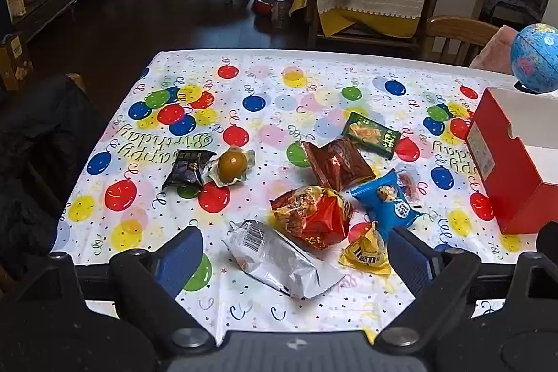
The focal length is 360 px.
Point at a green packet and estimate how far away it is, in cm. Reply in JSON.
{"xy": [361, 130], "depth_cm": 53.6}
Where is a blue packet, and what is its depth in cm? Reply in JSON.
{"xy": [383, 197], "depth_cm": 42.5}
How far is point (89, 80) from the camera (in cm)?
186.3
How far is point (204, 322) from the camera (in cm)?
32.3
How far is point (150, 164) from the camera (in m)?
0.473
